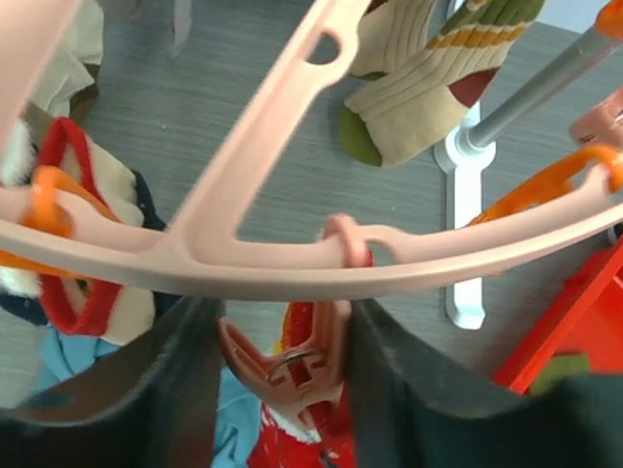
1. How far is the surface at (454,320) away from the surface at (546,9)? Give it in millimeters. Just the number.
384
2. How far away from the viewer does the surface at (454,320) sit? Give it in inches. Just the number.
21.0
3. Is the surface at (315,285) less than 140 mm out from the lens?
yes
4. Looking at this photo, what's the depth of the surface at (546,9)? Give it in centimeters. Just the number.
63.9
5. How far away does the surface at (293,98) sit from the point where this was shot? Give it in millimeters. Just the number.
108
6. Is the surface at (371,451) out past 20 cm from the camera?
no
